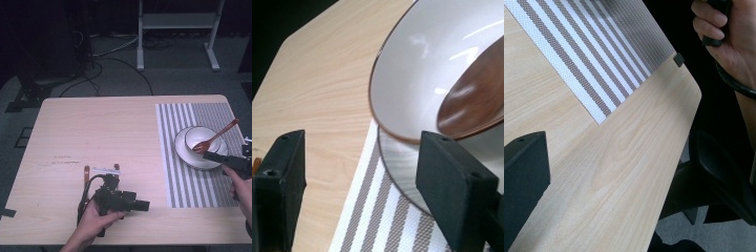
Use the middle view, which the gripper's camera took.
**Question:** The white bowl located at (x=471, y=39) is how far from the striped placemat located at (x=371, y=247)?
**Answer:** 16.3 centimetres

**Question:** Check whether the distance from the camera to the striped placemat located at (x=371, y=247) is below 9.8 centimetres. (yes/no)
**Answer:** no

**Question:** Work out how far the white bowl located at (x=471, y=39) is from the camera's viewpoint.
**Answer:** 18.3 centimetres

**Question:** Distance of the surface at (x=454, y=125) from camera < 10 centimetres? (yes/no)
**Answer:** no

**Question:** How far back from the lens is the brown wooden spoon located at (x=495, y=75)?
**Answer:** 15.7 centimetres

